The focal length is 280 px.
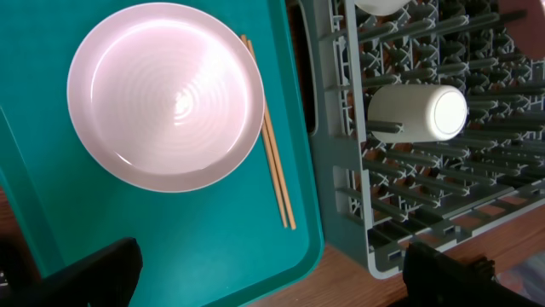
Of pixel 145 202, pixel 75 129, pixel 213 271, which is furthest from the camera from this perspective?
pixel 213 271

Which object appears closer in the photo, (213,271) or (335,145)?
(335,145)

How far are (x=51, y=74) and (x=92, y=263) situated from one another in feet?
0.863

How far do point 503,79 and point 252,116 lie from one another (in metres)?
0.424

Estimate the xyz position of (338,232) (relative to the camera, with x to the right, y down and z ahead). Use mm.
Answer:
(82, 97, 348)

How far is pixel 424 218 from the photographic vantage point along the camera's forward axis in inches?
15.73

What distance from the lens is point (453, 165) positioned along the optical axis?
45.5 cm

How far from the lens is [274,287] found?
358 millimetres

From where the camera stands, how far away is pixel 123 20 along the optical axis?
0.831 ft

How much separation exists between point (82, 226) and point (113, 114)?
12.0 cm

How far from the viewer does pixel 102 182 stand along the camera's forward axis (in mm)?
282

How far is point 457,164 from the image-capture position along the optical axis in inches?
18.05

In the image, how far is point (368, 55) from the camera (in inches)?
14.08

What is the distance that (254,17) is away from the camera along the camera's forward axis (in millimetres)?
313

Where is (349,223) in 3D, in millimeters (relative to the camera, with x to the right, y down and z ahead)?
(87, 78, 318)

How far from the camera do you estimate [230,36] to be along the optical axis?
28.9 cm

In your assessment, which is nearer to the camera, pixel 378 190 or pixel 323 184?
pixel 323 184

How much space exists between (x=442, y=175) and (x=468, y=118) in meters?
0.104

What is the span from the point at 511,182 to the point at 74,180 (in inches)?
24.58

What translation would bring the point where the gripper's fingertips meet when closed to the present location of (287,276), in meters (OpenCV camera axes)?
(0.020, 0.129, 0.274)

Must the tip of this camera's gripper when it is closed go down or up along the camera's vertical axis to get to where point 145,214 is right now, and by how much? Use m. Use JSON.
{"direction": "down", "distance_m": 0.031}

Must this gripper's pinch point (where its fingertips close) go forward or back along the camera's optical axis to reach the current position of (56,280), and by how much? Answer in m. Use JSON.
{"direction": "back", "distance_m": 0.033}

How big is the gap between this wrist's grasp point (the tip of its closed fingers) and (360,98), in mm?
206

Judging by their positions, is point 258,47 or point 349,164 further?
point 258,47

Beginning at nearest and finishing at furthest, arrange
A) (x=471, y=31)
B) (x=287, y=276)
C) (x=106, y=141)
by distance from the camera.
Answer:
(x=106, y=141)
(x=287, y=276)
(x=471, y=31)

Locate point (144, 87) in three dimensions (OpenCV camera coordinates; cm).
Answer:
(-13.1, -6.8, 27.9)

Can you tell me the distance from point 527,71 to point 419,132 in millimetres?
339
